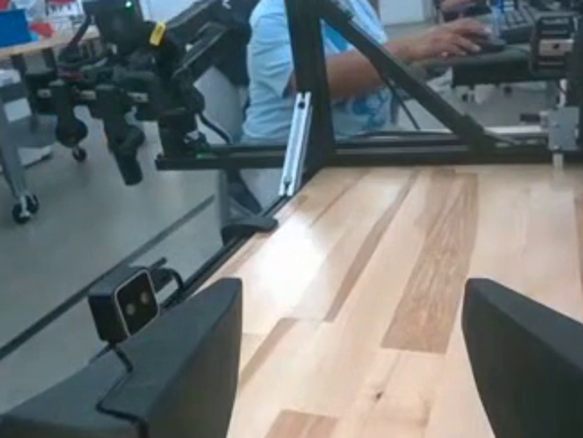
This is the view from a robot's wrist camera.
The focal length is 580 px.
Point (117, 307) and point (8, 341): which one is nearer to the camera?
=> point (117, 307)
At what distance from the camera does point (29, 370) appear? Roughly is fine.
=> 1951 millimetres
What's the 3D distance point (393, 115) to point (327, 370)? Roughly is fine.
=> 527 millimetres
